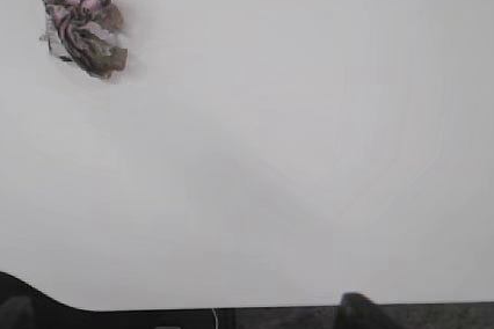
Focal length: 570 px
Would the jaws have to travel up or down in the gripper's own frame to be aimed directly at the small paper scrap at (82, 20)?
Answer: up
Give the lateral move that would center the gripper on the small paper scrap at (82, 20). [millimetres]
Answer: 42 to the left
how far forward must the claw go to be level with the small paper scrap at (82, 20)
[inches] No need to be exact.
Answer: 7
